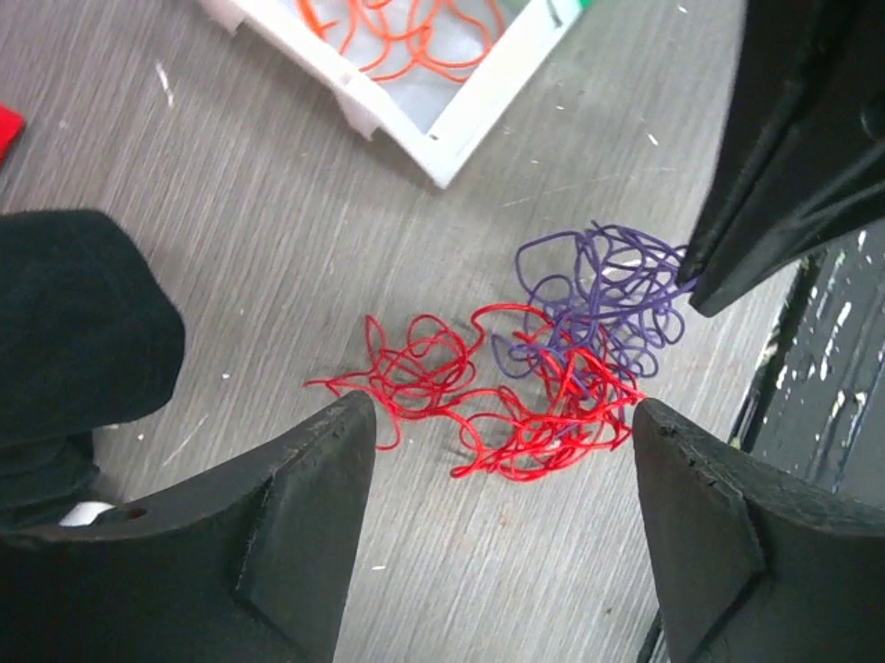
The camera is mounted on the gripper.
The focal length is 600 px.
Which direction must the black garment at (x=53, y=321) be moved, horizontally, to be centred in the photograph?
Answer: right
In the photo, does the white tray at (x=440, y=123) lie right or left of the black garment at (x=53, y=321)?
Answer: right
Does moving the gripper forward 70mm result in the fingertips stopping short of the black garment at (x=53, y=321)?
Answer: no
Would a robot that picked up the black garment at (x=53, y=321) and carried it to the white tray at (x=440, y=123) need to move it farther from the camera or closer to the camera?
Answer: farther
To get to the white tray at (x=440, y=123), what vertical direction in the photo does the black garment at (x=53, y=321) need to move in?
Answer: up
